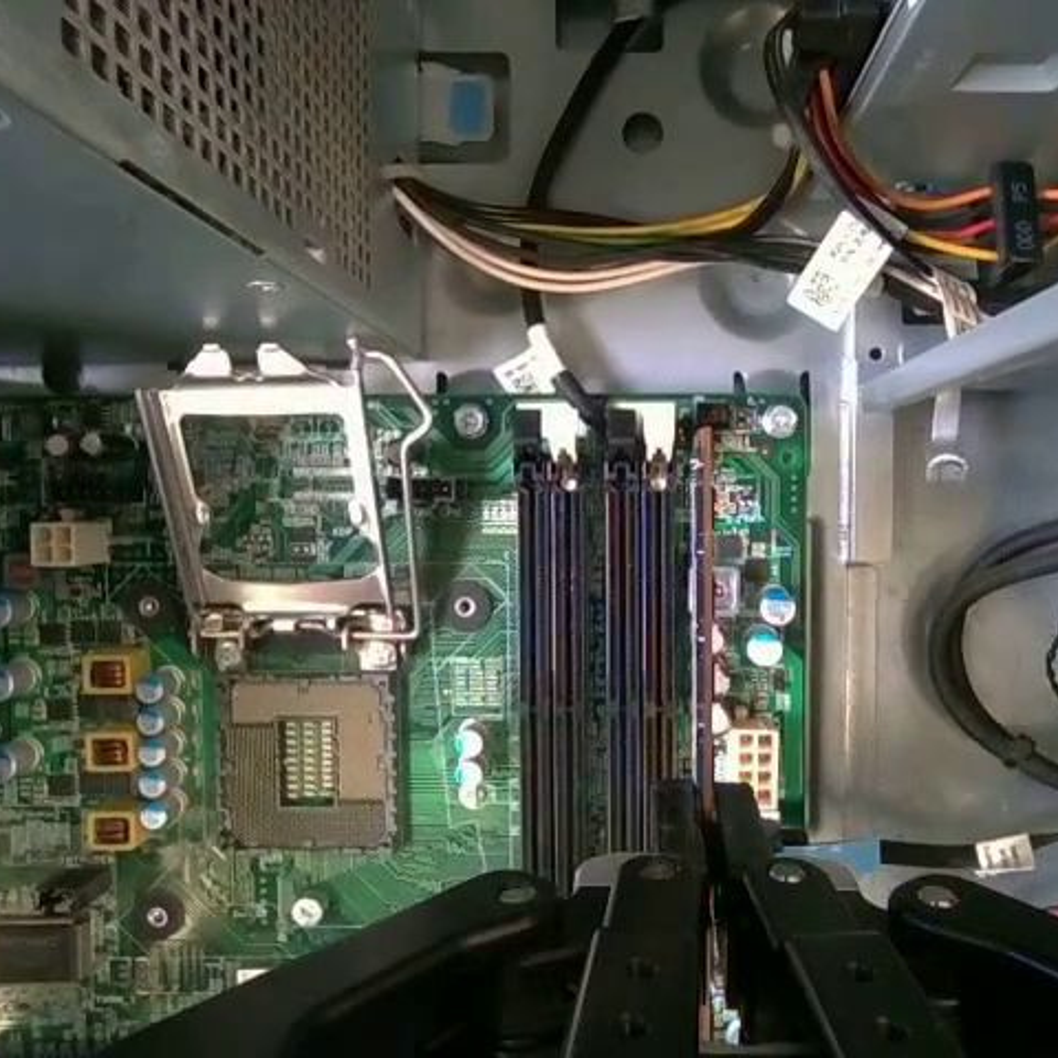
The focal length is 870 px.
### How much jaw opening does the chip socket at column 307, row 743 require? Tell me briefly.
Best guess: 4.0 cm.

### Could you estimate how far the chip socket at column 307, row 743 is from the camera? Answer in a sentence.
I'd say 20.4 cm.

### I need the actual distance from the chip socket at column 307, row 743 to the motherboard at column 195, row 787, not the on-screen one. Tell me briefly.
approx 2.9 cm

